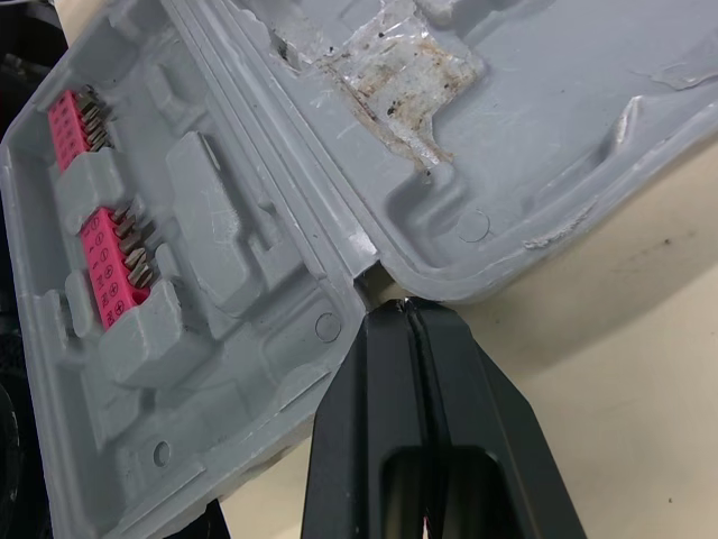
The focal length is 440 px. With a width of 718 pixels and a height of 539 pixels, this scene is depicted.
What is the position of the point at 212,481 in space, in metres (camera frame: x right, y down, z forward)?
(-0.037, 0.053, 0.109)

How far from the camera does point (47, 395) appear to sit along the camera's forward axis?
5.79 inches

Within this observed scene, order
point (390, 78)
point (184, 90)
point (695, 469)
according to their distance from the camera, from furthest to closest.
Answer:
1. point (184, 90)
2. point (390, 78)
3. point (695, 469)

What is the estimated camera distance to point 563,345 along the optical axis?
0.115 metres

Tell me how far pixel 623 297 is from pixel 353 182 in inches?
2.92

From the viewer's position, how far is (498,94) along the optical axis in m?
0.115

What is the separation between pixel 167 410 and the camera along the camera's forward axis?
0.139 meters

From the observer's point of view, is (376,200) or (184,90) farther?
(184,90)

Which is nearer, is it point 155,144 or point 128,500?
point 128,500

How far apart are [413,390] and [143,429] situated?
11.4cm

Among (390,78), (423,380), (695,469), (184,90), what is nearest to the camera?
(423,380)

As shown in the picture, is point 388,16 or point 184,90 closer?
point 388,16

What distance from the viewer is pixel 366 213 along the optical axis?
102 millimetres

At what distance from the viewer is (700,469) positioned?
9.9cm

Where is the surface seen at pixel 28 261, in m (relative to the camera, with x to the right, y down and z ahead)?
(-0.135, -0.003, 0.176)

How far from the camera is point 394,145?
4.29 inches

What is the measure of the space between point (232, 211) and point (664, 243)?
11.6cm

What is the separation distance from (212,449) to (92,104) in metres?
0.175

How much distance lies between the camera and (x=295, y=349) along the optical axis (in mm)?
120

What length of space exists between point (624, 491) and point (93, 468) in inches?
5.98

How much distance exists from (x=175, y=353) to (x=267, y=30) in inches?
4.02

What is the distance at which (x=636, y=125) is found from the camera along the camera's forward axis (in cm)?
8.3

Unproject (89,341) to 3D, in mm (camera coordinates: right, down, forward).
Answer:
(-97, 26, 155)
